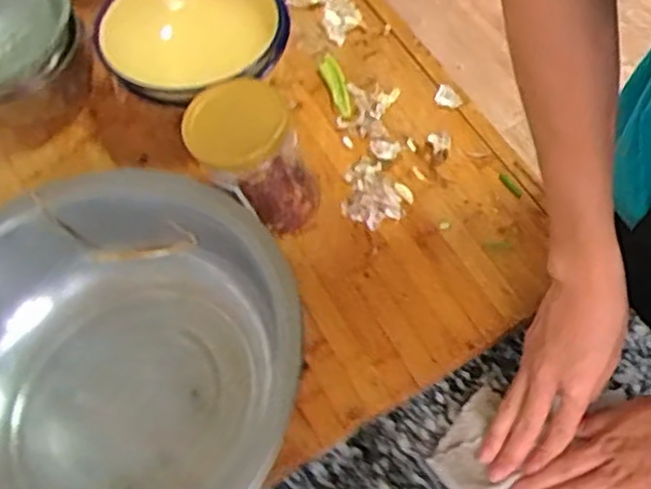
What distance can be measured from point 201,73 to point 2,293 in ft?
0.894

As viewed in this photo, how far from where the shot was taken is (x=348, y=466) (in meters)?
0.571

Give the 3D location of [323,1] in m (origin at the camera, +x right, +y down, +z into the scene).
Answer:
(0.004, -0.269, 0.779)

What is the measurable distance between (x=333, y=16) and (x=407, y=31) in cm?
8.1

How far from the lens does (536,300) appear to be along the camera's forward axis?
0.570 meters

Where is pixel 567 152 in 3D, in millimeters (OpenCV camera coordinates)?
(160, -61, 430)

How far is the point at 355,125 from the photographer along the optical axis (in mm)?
700

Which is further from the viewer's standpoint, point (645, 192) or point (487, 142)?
point (487, 142)

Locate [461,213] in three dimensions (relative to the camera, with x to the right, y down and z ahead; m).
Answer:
(0.129, -0.029, 0.631)

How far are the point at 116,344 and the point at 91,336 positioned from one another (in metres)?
0.026

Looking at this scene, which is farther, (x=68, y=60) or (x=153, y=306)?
(x=68, y=60)

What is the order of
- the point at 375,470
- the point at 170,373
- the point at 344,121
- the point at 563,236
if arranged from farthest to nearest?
1. the point at 344,121
2. the point at 170,373
3. the point at 375,470
4. the point at 563,236

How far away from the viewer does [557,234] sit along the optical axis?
1.541 ft

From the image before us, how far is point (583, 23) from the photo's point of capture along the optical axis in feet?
1.291

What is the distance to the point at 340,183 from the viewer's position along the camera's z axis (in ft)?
2.211

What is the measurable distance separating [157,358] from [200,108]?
0.220 meters

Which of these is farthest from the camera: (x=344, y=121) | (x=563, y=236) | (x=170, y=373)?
(x=344, y=121)

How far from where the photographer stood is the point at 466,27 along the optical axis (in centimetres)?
166.3

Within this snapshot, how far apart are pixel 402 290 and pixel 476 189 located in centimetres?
12.3

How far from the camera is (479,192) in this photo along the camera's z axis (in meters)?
0.636

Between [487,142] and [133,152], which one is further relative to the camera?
[133,152]

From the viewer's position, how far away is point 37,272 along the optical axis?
646 millimetres

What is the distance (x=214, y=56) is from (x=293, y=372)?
1.226 ft
